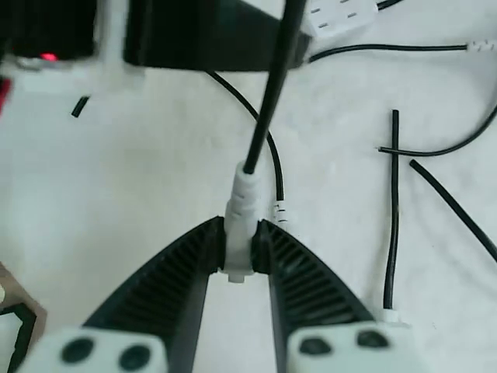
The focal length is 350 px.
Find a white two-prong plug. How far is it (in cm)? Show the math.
Position in the image: (239, 233)
Edge pixels: (224, 219), (257, 224)
Size in pixels = √((257 - 224)² + (224 - 219)²) = 33 px
Physical size ≈ 1.2 cm
Depth = focal length × physical size / size in pixels = 350 × 1.2 / 33 = 12.7 cm
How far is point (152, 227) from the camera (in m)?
0.230
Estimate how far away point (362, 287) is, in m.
0.224
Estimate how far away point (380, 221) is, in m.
0.233
